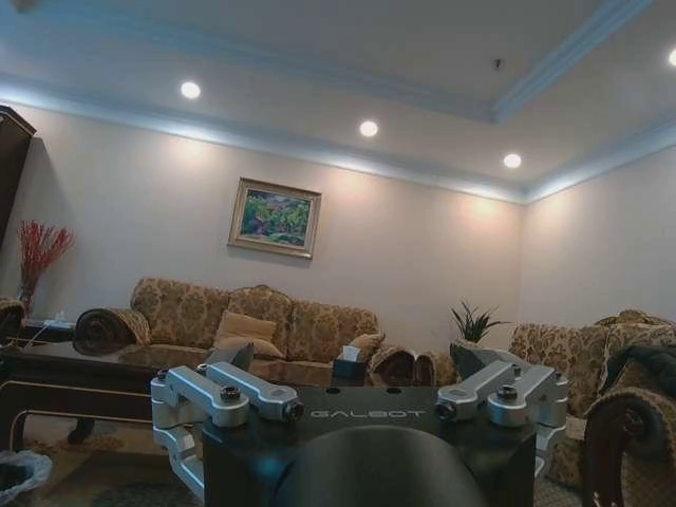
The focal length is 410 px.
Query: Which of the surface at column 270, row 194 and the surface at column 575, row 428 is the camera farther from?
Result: surface at column 270, row 194
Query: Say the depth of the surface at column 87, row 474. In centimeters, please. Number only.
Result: 171
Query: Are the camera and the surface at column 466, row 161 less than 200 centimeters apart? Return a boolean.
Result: false
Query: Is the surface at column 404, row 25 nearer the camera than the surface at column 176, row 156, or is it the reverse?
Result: surface at column 404, row 25
